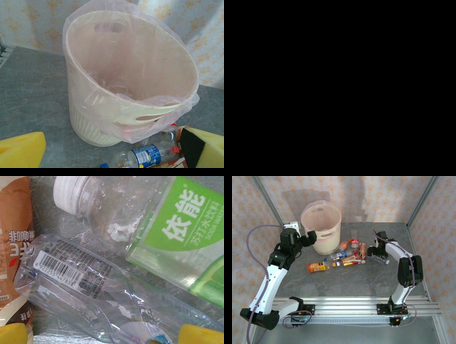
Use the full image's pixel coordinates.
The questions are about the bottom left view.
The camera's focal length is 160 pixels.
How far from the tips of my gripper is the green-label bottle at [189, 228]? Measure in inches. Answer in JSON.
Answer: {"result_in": 2.9}
